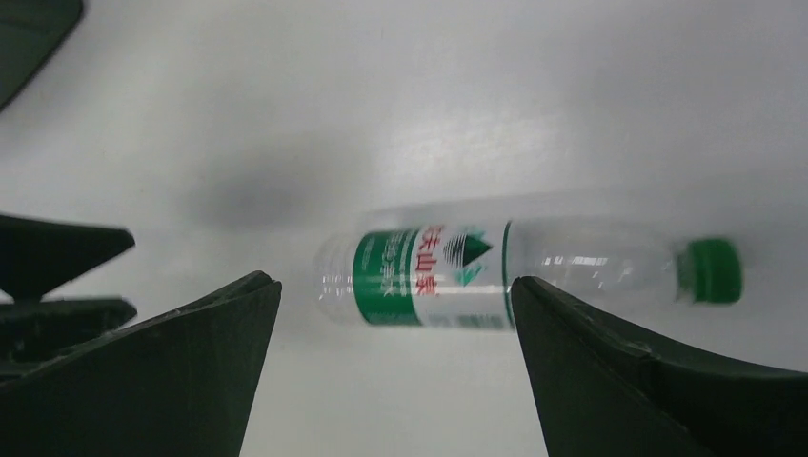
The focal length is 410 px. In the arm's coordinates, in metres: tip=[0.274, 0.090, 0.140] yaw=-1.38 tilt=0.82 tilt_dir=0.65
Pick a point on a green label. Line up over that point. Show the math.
Green label: pixel (382, 257)
Spot straight below the gripper: (462, 238)
Gap right in the picture ≈ -0.047 m
Gap up in the picture ≈ -0.014 m
Picture right, in the arm's axes = (cos(yaw), sin(yaw)) = (cos(-1.38), sin(-1.38)) = (0.190, -0.982)
Picture up, in the arm's axes = (-sin(yaw), cos(yaw)) = (0.982, 0.190)
Move = gap right · picture right + gap up · picture up = -0.047 · (0.190, -0.982) + (-0.014) · (0.982, 0.190) = (-0.023, 0.043) m
Target = tip + move = (0.274, 0.090) + (-0.023, 0.043) = (0.251, 0.133) m
Length of the move = √((-0.023)² + 0.043²) = 0.049 m
Lined up already (within 0.02 m)? 0.049 ≥ 0.02, so no
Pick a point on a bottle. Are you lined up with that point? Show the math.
Bottle: pixel (428, 275)
Spot straight below the gripper: (462, 238)
Gap right in the picture ≈ -0.016 m
Gap up in the picture ≈ -0.020 m
Picture right, in the arm's axes = (cos(yaw), sin(yaw)) = (cos(-1.38), sin(-1.38)) = (0.190, -0.982)
Picture up, in the arm's axes = (-sin(yaw), cos(yaw)) = (0.982, 0.190)
Move = gap right · picture right + gap up · picture up = -0.016 · (0.190, -0.982) + (-0.020) · (0.982, 0.190) = (-0.023, 0.012) m
Target = tip + move = (0.274, 0.090) + (-0.023, 0.012) = (0.251, 0.102) m
Length of the move = √((-0.023)² + 0.012²) = 0.026 m
Lined up (within 0.02 m)? 0.026 ≥ 0.02, so no
